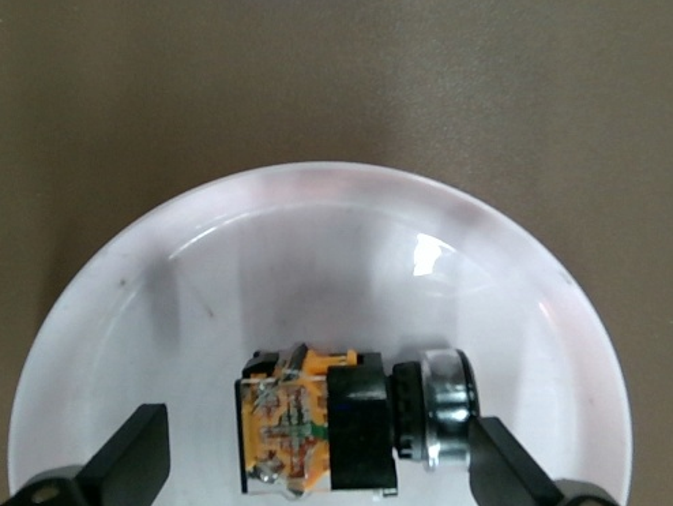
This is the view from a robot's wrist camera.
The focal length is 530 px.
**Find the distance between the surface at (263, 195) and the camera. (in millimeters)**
156 millimeters

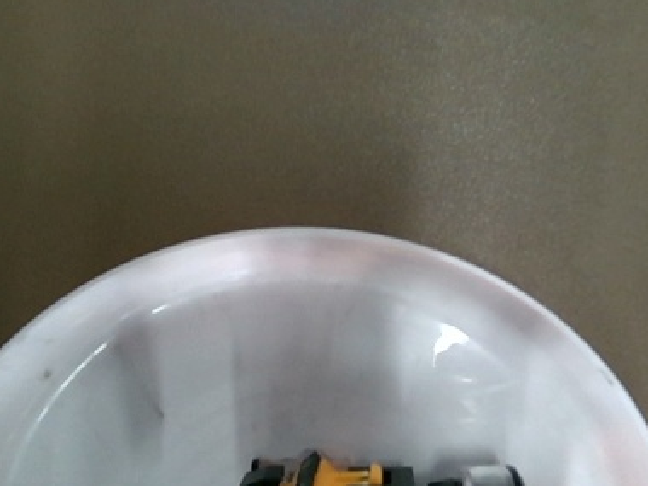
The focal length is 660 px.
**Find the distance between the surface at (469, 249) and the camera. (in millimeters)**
165 millimeters

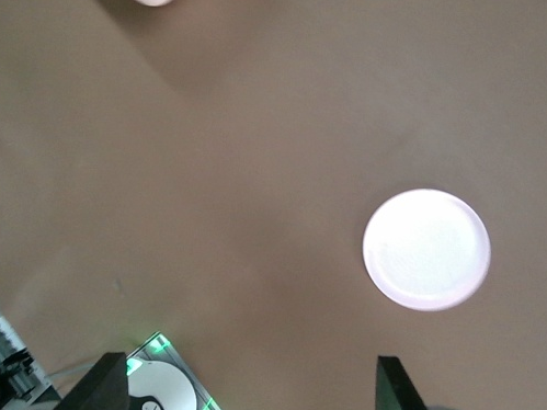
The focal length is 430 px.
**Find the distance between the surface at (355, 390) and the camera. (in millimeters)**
695 millimeters

